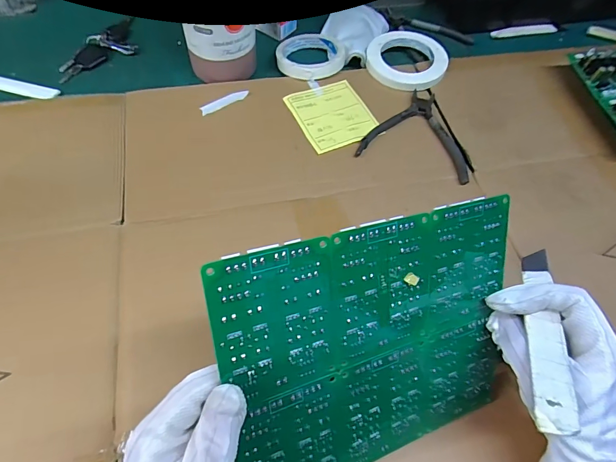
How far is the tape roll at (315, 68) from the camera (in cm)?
51.9
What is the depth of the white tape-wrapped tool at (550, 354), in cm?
25.1
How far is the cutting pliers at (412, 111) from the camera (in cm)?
46.6
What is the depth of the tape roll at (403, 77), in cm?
52.8
